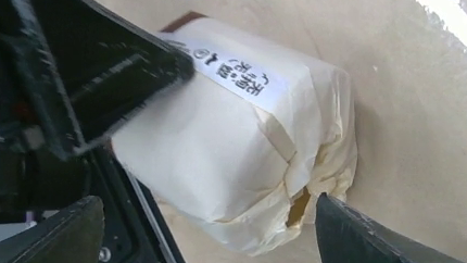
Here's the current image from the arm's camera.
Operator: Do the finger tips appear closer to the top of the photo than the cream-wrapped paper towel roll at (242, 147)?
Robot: No
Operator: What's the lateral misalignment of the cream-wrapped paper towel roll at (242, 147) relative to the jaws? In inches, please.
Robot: Right 0.6 inches
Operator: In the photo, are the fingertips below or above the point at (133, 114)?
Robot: Below
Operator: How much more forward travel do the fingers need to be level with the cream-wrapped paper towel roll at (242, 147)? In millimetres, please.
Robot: About 47 millimetres
